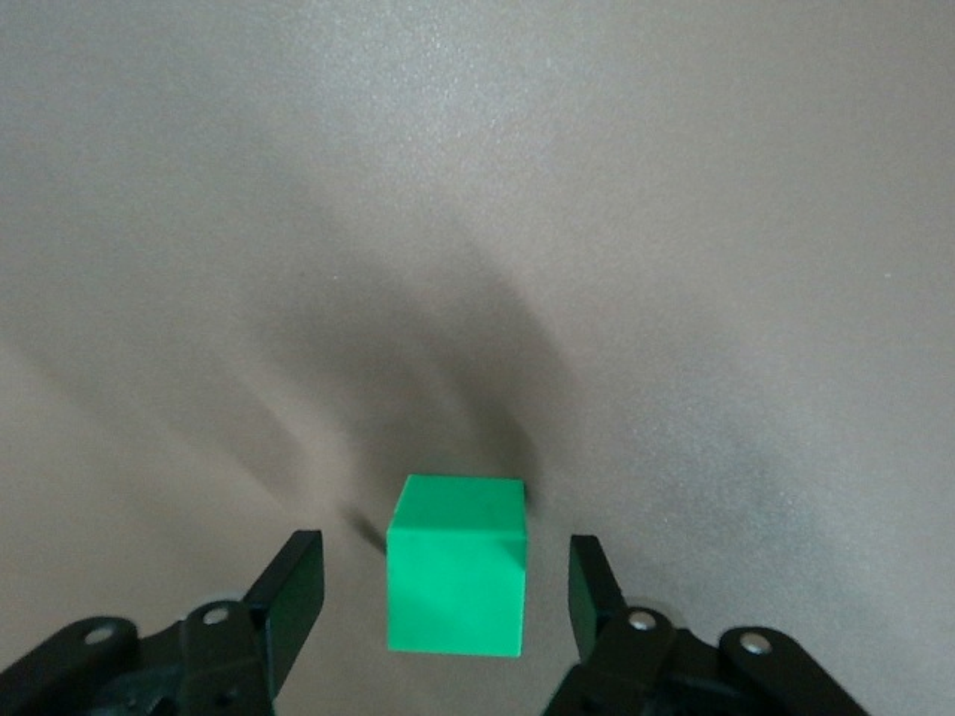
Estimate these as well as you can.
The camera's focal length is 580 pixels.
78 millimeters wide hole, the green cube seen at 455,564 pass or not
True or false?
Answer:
true
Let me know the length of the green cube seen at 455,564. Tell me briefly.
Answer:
The overall length of the green cube seen at 455,564 works out to 45 millimeters.
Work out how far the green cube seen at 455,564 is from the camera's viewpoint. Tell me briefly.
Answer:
The green cube seen at 455,564 lies at roughly 133 millimeters from the camera.
